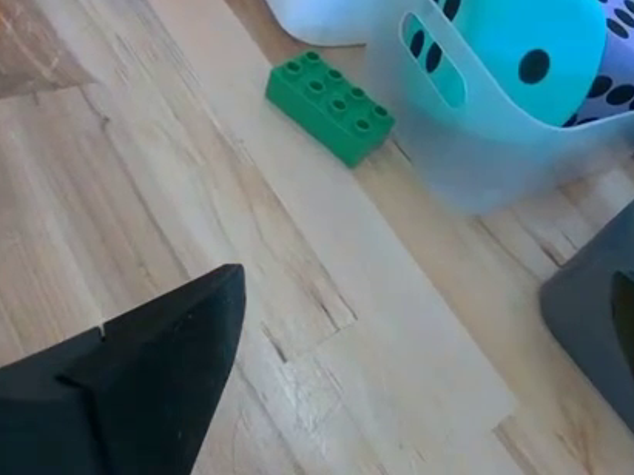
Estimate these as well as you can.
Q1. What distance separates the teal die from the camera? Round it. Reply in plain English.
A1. From the lens, the teal die is about 9 in away.

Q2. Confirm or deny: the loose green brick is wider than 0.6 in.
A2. Yes

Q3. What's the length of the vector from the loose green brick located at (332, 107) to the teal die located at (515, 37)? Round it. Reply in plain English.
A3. The distance from the loose green brick to the teal die is 4 in.

